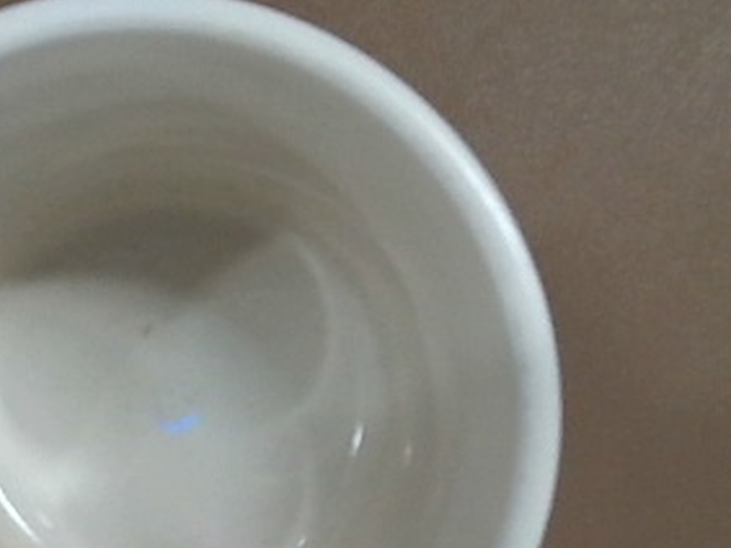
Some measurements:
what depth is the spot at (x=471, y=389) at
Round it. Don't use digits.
thirteen centimetres
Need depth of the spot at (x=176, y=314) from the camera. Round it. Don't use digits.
seventeen centimetres
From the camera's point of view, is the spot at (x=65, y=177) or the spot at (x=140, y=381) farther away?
the spot at (x=140, y=381)
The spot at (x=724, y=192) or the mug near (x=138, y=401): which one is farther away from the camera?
the spot at (x=724, y=192)
